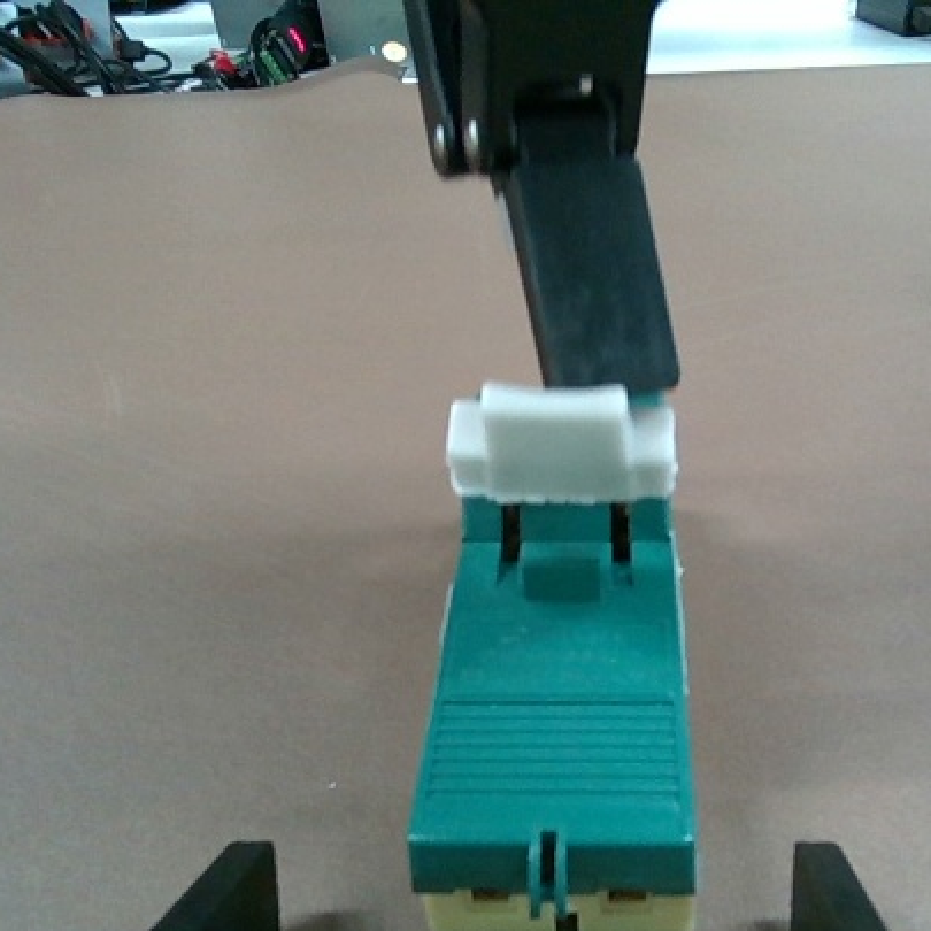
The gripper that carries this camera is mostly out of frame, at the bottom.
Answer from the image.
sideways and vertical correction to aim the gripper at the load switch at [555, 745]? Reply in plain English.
5 mm to the right and 34 mm up.
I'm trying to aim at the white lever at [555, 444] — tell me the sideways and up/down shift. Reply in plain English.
Translate 4 mm to the right and 83 mm up.
